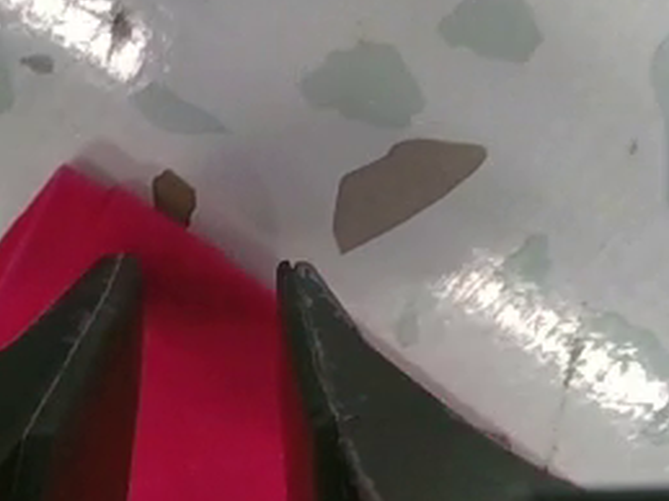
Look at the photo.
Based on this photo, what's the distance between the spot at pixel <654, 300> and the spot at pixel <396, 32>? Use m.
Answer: 0.059 m
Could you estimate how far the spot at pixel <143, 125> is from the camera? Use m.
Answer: 0.157 m
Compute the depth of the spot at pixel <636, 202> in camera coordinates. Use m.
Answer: 0.157 m
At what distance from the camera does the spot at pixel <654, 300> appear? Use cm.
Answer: 16.4 cm
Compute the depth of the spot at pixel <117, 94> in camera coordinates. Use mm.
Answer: 155 mm
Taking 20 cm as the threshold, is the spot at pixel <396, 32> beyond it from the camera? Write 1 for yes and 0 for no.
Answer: 0
